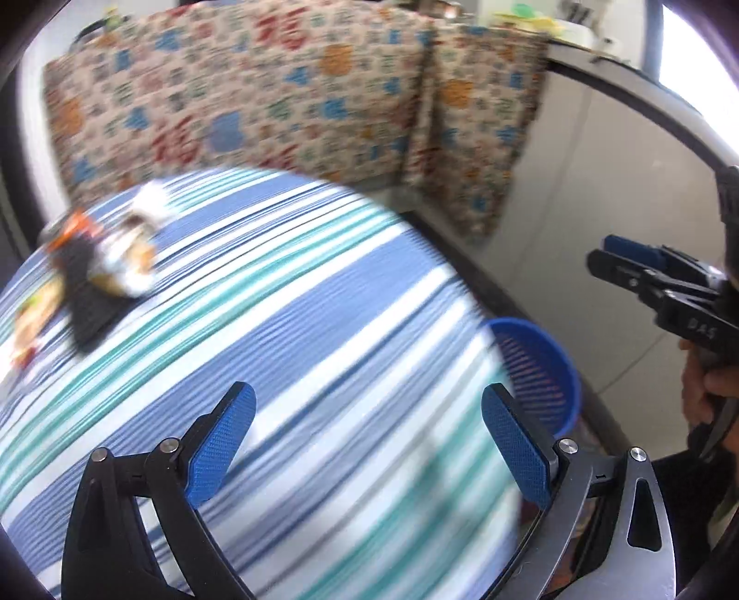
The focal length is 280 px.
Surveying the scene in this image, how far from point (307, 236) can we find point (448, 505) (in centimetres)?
23.9

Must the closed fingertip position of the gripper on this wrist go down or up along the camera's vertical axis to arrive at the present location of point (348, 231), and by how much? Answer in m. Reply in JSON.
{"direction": "up", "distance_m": 0.109}

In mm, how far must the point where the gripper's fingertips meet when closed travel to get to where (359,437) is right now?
36

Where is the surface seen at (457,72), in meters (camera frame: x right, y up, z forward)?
(0.226, 0.593, 0.513)

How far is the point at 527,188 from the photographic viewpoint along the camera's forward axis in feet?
1.95

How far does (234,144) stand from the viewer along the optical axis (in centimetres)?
51.4

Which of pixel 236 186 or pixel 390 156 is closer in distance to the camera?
pixel 236 186

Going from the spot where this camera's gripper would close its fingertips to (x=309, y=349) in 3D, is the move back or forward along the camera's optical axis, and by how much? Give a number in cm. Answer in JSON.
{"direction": "forward", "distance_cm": 4.5}

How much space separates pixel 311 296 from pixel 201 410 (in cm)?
11.0

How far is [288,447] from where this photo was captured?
134 millimetres

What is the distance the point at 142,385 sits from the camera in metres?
0.14

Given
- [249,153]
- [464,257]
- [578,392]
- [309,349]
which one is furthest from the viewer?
[464,257]

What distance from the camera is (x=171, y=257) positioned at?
0.22m

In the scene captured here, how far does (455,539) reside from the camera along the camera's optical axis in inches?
4.20

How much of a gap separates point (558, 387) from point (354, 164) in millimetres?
730

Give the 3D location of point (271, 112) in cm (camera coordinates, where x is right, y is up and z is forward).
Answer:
(-21.4, 43.5, 50.5)

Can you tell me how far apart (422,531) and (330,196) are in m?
0.32

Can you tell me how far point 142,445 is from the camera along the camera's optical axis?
11.3cm

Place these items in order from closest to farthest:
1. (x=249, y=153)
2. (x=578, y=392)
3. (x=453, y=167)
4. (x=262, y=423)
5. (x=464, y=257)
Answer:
(x=262, y=423)
(x=578, y=392)
(x=249, y=153)
(x=453, y=167)
(x=464, y=257)

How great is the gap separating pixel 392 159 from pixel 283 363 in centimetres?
77.6

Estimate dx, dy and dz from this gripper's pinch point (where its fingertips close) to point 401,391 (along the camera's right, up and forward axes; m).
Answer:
(0.020, -0.014, 0.033)

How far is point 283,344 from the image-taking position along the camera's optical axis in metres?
0.18

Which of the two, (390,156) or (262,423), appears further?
(390,156)

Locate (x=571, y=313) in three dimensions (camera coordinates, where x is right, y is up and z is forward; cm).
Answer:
(51.2, -1.1, 59.3)

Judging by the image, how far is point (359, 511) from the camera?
11.6 centimetres

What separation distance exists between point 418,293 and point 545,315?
0.63 meters

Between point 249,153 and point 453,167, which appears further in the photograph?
point 453,167
